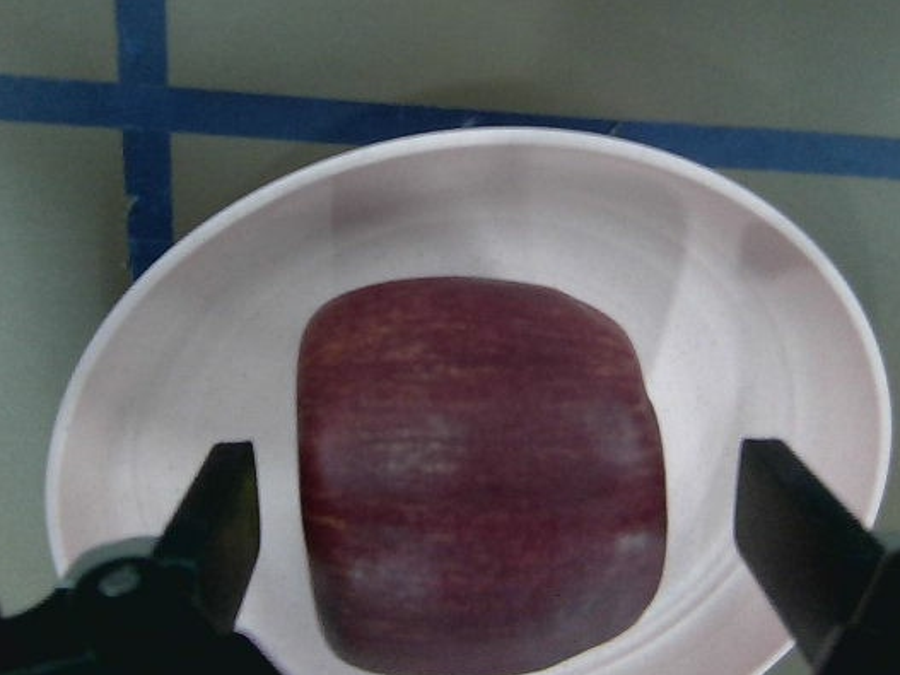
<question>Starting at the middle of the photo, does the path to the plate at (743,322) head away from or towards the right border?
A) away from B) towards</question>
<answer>B</answer>
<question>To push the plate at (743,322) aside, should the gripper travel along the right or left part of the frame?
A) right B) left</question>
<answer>A</answer>
